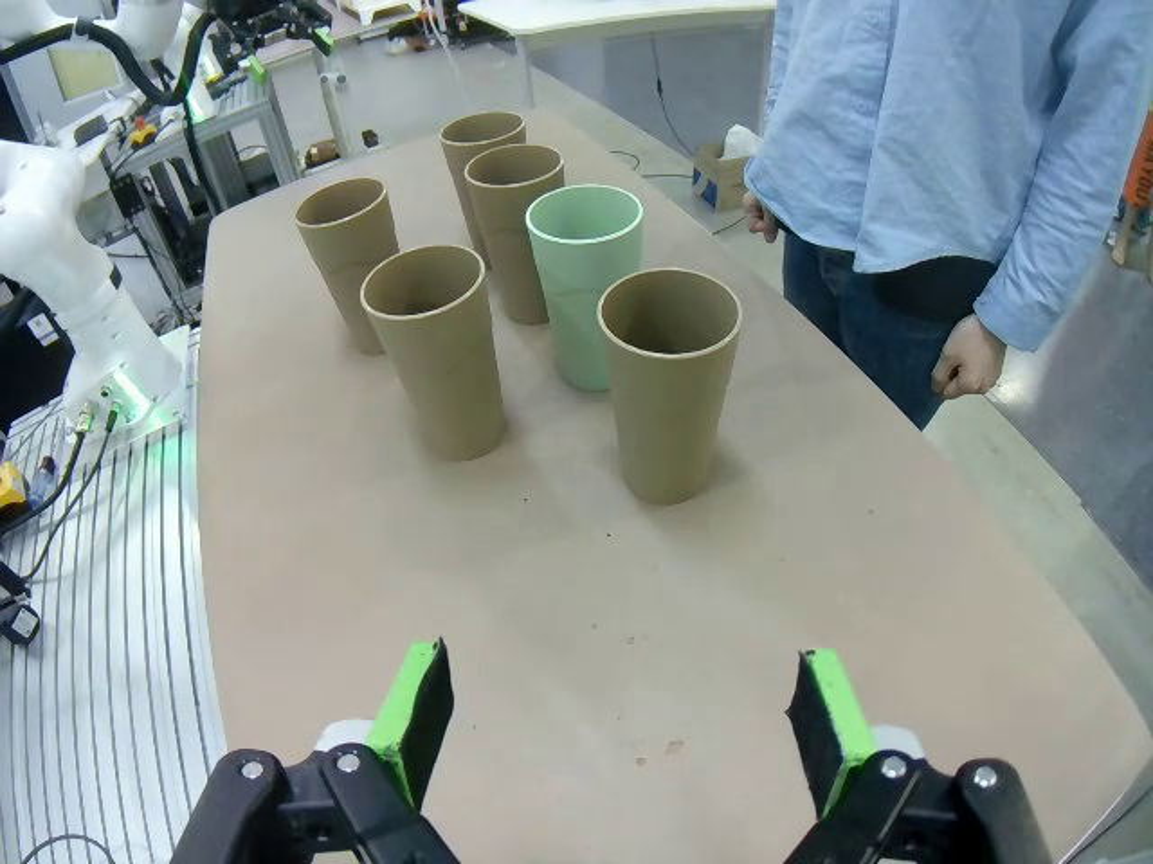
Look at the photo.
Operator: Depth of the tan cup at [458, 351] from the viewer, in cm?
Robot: 43.4 centimetres.
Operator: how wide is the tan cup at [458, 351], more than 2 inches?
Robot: Yes.
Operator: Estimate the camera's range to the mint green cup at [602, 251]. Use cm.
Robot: 44.1 centimetres.
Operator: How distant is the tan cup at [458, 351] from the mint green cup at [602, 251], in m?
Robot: 0.124 metres.
